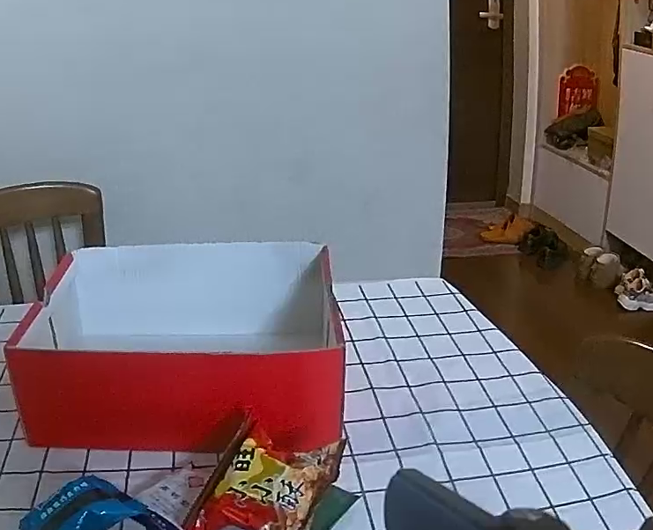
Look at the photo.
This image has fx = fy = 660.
Can you tell how far the open red box at (180, 389) is from the camera?
Roughly 20.0 inches

The surface at (294, 102) — depth?
Roughly 56.1 inches

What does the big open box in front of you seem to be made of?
It seems to be made of cardboard.

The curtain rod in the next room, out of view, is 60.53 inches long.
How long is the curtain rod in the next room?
60.53 inches

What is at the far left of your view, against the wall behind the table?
It's the slatted back of a brown chair.

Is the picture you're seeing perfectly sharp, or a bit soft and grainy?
It's a bit soft and grainy, with fine detail smeared.

From this vantage point, how far off is the blue packet at (83, 518)?
Roughly 16.3 inches

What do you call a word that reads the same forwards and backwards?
It's called a palindrome.

Estimate how far from the lens the red-yellow chip bag at (263, 492) is.
Roughly 16.7 inches

